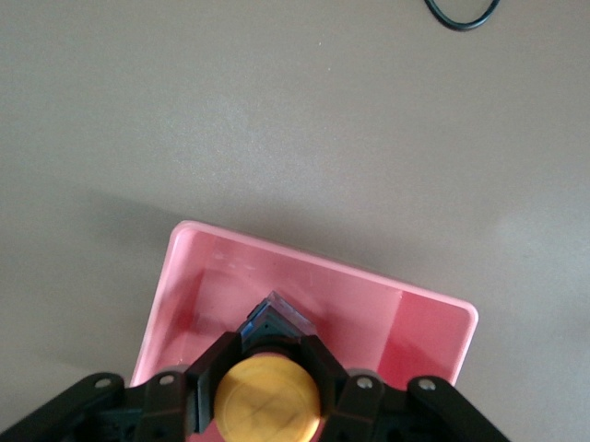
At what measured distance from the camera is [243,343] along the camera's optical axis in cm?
15.5

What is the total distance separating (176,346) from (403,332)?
0.135m

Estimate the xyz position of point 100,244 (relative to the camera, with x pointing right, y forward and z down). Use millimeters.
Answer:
(-121, 218, 14)

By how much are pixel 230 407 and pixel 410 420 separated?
0.059 m

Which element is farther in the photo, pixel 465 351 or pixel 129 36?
pixel 129 36

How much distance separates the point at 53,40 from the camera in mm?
208

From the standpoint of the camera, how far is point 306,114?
221 mm

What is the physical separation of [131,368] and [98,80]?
7.05 inches

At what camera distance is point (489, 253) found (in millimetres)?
235

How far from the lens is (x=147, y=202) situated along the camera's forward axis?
0.715ft

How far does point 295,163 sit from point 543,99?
16.7 cm

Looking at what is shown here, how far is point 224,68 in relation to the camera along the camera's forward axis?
21.5 cm

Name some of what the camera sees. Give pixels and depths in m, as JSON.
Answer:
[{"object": "yellow button", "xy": [268, 401], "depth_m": 0.122}]

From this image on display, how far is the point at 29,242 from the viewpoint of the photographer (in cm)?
21.5

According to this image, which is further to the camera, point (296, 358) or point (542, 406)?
point (542, 406)

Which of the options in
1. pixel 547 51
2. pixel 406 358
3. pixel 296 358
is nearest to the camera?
pixel 296 358

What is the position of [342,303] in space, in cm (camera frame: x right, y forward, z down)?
(2.9, 22.8, 5.2)

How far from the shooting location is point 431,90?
225 mm
